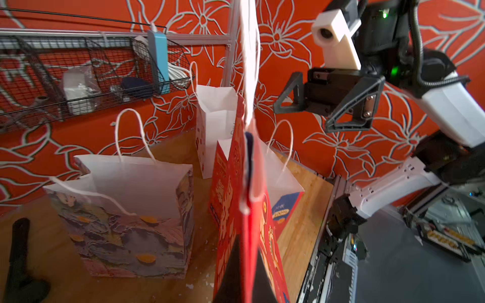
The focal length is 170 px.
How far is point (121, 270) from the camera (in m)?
0.374
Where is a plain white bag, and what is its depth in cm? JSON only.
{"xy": [218, 99], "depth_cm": 69.8}
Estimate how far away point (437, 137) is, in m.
0.399
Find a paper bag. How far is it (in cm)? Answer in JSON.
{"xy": [130, 232], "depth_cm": 29.4}
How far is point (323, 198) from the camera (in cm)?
71.1
